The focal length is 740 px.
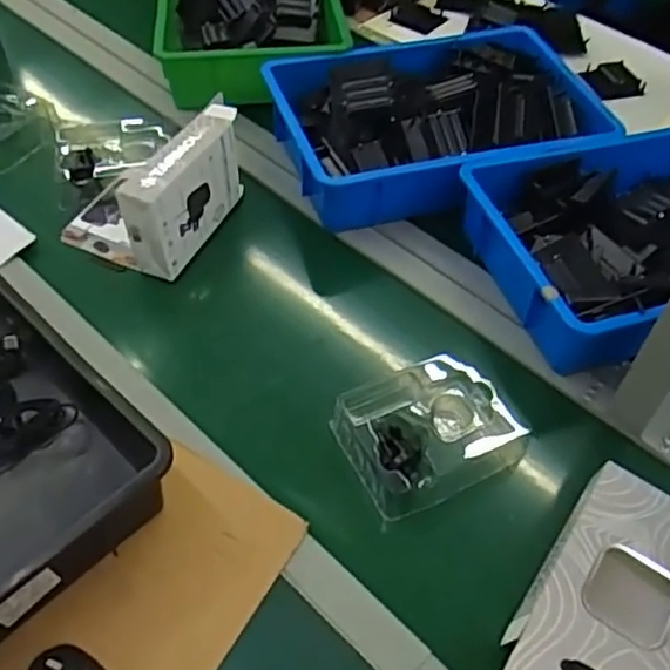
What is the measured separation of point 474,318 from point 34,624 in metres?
0.54

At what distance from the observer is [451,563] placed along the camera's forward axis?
672mm

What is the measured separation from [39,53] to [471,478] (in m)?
1.01

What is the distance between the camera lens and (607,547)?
63.5 centimetres

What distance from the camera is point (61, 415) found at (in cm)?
70.7

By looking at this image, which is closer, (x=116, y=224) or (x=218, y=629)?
(x=218, y=629)

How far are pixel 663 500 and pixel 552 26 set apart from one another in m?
0.89

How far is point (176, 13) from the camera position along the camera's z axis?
1204 mm

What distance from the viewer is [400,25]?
49.53 inches

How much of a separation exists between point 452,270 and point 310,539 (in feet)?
1.20

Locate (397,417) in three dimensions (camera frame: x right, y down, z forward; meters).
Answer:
(0.061, 0.080, 0.723)

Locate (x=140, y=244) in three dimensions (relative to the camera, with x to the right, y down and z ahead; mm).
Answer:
(-220, -102, 823)

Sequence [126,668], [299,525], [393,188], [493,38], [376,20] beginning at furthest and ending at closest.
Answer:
[376,20] → [493,38] → [393,188] → [299,525] → [126,668]

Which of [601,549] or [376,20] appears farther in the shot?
[376,20]

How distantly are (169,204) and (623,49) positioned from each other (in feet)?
2.77

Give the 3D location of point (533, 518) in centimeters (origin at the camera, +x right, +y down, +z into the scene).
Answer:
(18.3, 16.9, 69.2)

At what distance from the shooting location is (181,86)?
1.03 m

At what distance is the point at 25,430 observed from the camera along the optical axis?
0.69 meters

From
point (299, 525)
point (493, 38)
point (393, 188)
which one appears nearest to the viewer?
point (299, 525)

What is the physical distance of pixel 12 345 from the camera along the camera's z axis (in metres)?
0.74

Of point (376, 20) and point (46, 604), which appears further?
point (376, 20)

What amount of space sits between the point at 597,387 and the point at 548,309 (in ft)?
0.36

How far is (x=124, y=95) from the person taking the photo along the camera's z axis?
46.21 inches
